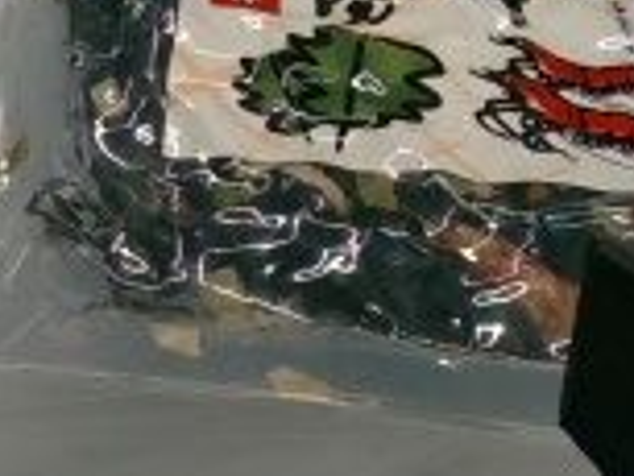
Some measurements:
the spot at column 142, row 382 further than 30 cm from cam

no

What's the camera's distance to the spot at column 271, row 403 (cm)?

Approximately 15.4 cm.

Length of the straight line joining the spot at column 72, row 436 and the spot at column 358, row 126 (cm)?

Looks like 6.9 cm.

what depth is the spot at column 180, row 403 at
Answer in cm.

About 15.0 cm.

Need depth of the spot at column 470, row 233 from the camera. Answer in cm.

The camera is 14.4 cm from the spot at column 470, row 233.

Tell me the distance from the viewpoint to the spot at column 358, row 126. Answer in cm.

About 14.9 cm from the camera.

